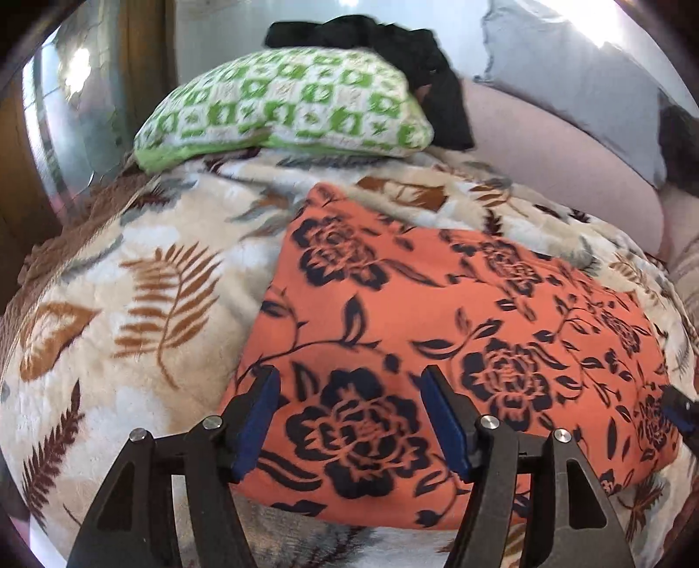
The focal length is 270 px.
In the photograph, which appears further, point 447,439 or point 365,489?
point 365,489

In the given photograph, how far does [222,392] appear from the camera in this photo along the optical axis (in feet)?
0.499

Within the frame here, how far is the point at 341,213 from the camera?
22.0 centimetres

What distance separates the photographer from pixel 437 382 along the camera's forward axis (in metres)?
0.099

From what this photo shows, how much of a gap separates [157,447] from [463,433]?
3.87 inches

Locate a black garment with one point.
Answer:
(393, 44)

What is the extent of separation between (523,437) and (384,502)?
0.246 feet

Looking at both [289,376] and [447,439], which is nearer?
[447,439]

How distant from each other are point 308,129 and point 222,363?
1.067ft

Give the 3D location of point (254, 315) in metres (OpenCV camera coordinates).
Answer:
(-0.070, 0.011, 0.191)

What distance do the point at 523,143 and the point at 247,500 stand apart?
2.026 feet

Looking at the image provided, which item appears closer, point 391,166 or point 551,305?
point 551,305

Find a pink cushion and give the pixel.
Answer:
(568, 166)

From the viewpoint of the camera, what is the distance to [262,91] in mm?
281

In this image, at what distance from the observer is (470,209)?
31.4 centimetres

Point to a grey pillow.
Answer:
[590,79]

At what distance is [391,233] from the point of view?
0.244m

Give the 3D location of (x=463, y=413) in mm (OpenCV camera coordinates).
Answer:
(39, 39, 80)

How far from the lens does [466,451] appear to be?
6.6 cm

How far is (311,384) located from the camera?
0.141 m
